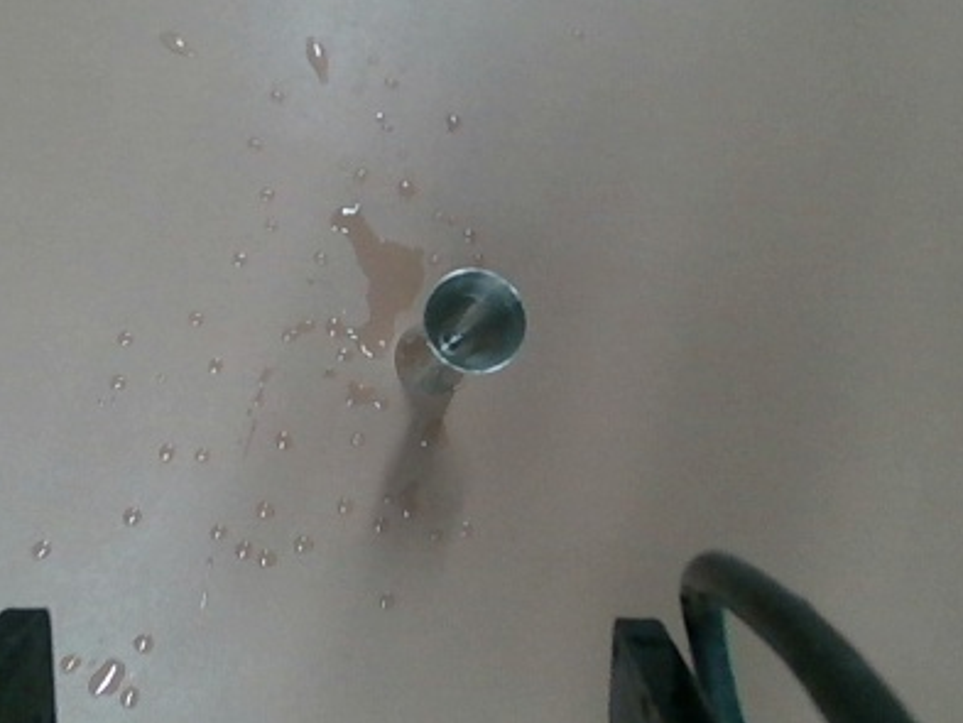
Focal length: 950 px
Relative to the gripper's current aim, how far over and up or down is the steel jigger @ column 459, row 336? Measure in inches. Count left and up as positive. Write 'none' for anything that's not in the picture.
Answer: [-1.6, 0.9]
